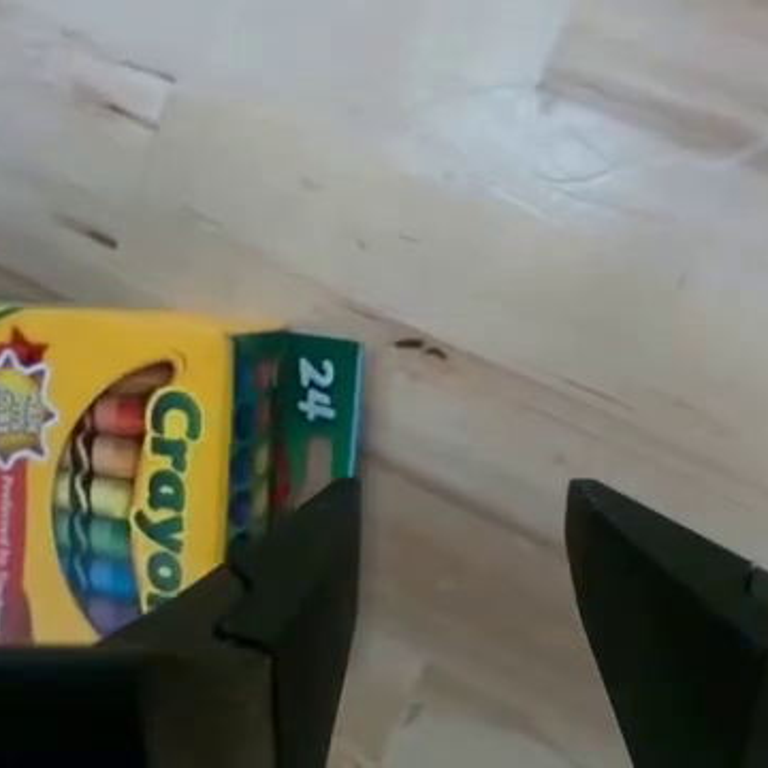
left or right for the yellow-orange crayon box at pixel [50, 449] left
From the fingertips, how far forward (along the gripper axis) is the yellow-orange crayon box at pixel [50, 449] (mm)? 13 mm
